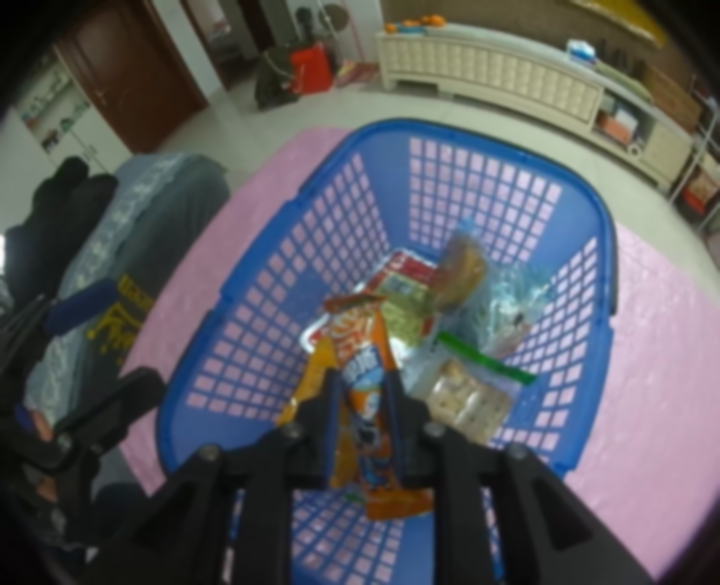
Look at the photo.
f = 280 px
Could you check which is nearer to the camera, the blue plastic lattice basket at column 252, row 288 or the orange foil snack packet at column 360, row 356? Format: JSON {"value": "orange foil snack packet"}
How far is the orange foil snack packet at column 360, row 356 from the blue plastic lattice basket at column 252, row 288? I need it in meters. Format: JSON {"value_m": 0.068}
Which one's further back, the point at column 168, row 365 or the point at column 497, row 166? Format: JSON {"value": "point at column 168, row 365"}
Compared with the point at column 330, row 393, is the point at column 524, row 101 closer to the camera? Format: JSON {"value": false}
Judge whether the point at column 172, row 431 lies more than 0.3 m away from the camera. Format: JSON {"value": false}
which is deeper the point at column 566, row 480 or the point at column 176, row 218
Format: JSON {"value": "point at column 176, row 218"}
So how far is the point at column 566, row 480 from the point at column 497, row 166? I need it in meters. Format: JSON {"value_m": 0.258}
